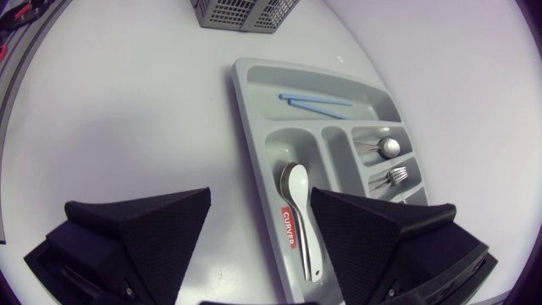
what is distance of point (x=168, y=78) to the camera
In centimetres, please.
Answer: roughly 18 cm
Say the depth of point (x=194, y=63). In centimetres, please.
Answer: roughly 21 cm
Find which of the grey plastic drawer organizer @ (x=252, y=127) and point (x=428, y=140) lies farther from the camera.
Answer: point (x=428, y=140)
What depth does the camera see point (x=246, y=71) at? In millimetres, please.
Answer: roughly 196 mm
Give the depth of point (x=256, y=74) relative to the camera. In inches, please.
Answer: roughly 9 in
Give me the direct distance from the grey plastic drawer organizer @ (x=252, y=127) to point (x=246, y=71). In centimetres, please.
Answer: roughly 7 cm
